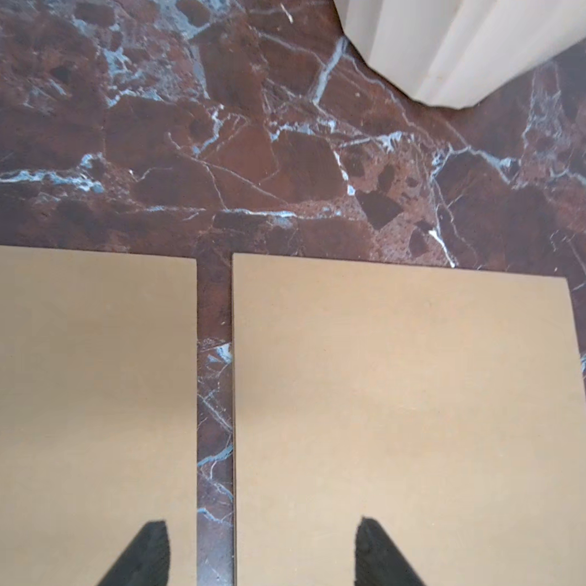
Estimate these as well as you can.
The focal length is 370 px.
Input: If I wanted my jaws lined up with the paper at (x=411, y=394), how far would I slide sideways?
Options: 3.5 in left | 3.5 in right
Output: 3.5 in right
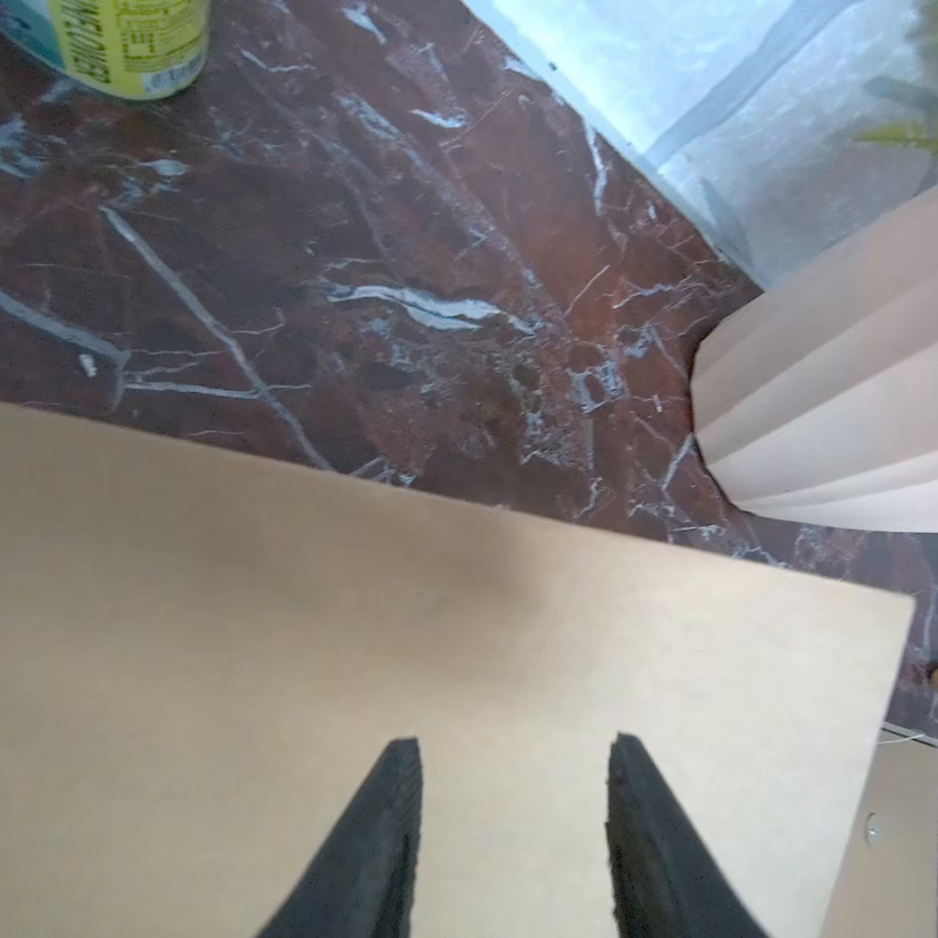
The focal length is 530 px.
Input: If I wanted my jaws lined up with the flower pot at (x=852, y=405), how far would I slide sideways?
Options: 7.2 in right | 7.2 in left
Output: 7.2 in right
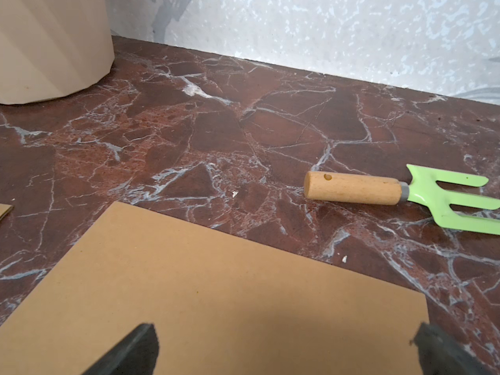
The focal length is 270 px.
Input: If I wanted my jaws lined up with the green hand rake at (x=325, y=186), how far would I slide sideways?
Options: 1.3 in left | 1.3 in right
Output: 1.3 in right
